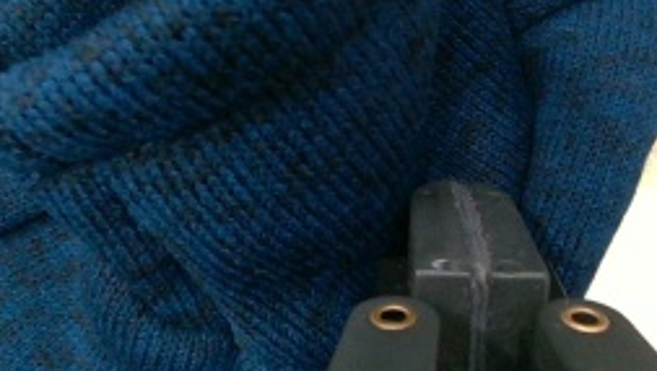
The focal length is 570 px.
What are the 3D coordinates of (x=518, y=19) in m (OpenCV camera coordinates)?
(0.047, -0.042, 0.136)

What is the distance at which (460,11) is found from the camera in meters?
0.134

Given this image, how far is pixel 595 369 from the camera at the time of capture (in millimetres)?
59

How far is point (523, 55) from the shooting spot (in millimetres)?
136

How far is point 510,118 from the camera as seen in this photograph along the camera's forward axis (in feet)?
0.442

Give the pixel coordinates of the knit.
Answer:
(240, 68)

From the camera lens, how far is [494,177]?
12.8cm

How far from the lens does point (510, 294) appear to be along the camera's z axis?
0.075 meters

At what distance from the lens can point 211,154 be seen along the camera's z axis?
106mm

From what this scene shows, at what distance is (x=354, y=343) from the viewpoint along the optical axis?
0.067m

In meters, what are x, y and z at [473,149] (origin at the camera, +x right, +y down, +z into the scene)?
(0.035, -0.009, 0.133)
